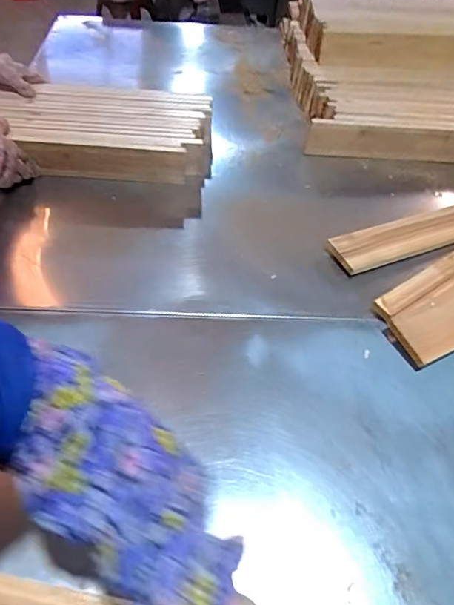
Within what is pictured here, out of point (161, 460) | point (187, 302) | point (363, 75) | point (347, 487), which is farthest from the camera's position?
point (363, 75)

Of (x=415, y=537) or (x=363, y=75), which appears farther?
(x=363, y=75)

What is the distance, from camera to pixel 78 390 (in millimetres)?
328

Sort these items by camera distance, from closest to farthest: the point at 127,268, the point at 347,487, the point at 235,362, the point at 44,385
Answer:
1. the point at 44,385
2. the point at 347,487
3. the point at 235,362
4. the point at 127,268

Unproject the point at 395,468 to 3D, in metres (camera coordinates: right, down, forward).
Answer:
(0.211, 0.210, 0.561)

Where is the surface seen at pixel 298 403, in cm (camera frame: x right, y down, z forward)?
(9.6, 13.9, 60.5)

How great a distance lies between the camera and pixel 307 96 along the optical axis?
3.431 feet

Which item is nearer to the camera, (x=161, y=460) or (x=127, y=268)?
(x=161, y=460)

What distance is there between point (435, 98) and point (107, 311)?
90.9 cm

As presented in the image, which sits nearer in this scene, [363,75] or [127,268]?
[127,268]

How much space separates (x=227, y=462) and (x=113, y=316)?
27.5 centimetres

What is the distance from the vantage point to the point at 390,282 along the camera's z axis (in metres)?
0.74

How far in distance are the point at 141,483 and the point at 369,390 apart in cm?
39.3

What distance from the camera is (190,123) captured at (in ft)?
2.93

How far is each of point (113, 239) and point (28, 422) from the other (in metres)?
0.53

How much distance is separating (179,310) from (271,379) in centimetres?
18.2

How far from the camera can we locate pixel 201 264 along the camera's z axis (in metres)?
0.76

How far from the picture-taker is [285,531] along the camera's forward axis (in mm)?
514

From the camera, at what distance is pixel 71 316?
2.158 feet

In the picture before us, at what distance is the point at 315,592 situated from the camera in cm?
47.6

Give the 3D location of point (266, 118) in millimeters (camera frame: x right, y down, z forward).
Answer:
(95, -448, 1076)

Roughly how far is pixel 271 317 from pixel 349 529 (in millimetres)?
306

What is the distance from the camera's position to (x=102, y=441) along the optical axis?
331mm
